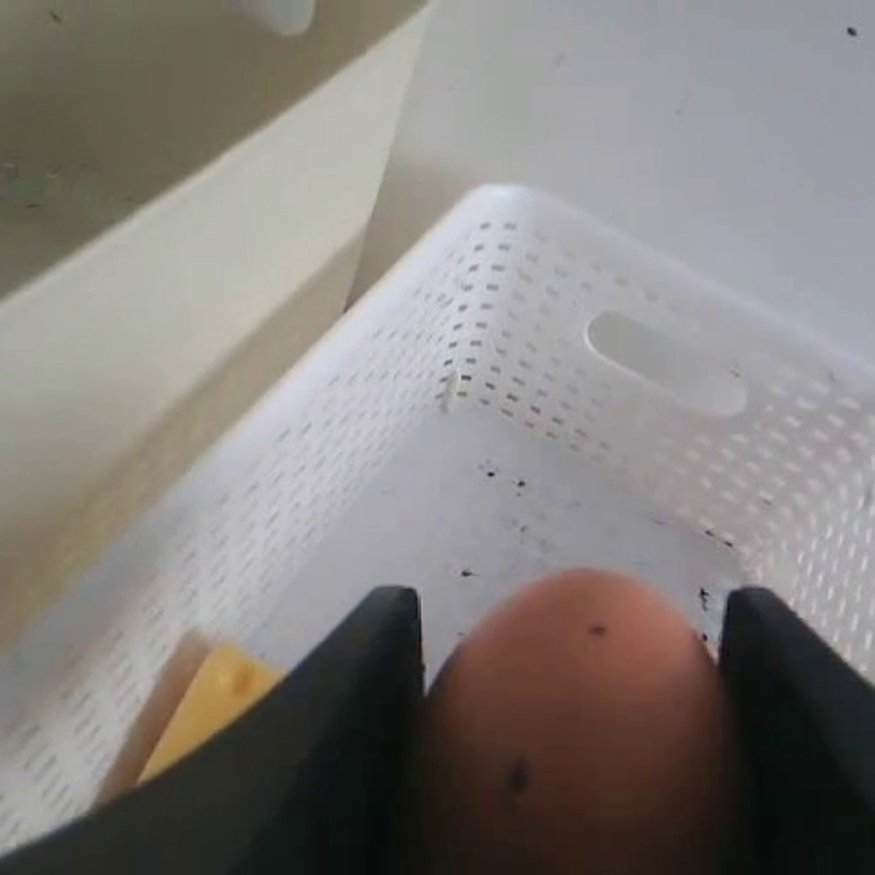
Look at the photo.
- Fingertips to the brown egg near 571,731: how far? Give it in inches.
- Around 1.1in.
